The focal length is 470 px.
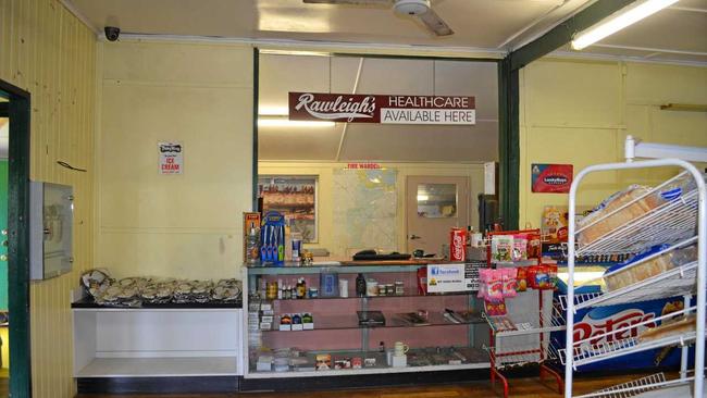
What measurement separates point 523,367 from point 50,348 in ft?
13.4

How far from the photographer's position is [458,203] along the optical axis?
8047 millimetres

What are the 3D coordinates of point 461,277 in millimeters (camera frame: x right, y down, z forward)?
(982, 716, 4285)

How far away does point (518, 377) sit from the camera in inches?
178

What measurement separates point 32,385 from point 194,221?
1.82 meters

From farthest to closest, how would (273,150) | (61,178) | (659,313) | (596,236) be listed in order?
(273,150), (659,313), (61,178), (596,236)

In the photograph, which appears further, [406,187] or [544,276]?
[406,187]

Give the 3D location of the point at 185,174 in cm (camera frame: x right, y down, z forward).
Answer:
(-163, -24, 457)

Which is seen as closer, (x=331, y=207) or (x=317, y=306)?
(x=317, y=306)

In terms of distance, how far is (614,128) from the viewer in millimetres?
5172

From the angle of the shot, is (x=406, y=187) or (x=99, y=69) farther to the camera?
(x=406, y=187)

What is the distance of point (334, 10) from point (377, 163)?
405cm

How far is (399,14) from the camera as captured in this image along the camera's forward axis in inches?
122

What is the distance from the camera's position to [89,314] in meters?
4.29

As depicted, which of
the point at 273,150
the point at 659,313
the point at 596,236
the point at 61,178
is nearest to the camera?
the point at 596,236

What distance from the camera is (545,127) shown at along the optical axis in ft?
16.5

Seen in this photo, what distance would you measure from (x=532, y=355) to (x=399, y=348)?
1.21 metres

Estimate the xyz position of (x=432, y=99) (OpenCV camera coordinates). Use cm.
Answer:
(74, -94, 445)

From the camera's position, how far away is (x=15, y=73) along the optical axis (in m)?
3.17

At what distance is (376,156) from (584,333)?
13.6 ft

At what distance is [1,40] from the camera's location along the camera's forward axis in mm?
2994

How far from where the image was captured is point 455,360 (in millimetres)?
4359

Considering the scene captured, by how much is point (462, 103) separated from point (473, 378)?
2.58m
